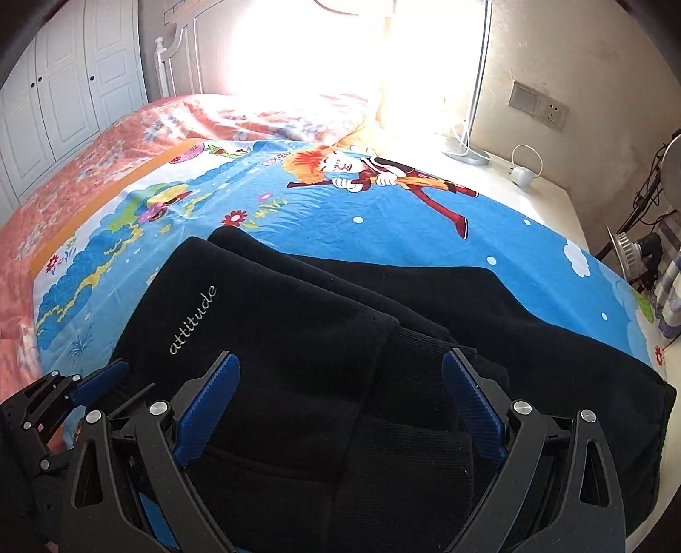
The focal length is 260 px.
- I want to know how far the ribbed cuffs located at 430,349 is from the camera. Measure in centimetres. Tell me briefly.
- Looks like 16.3 cm.
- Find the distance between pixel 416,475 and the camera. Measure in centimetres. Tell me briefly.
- Pixel 416,475 sits about 12.0 cm away.
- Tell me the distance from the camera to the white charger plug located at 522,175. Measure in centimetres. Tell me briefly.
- The depth is 46.5 cm.
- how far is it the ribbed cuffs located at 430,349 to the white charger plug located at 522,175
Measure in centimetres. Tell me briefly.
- Around 55.2 cm, point to point.
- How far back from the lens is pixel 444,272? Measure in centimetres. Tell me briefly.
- The camera is 22.4 cm from pixel 444,272.
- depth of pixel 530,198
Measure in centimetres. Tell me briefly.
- Close to 45.3 cm.
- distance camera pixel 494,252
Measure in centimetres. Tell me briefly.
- 28.1 cm or so.
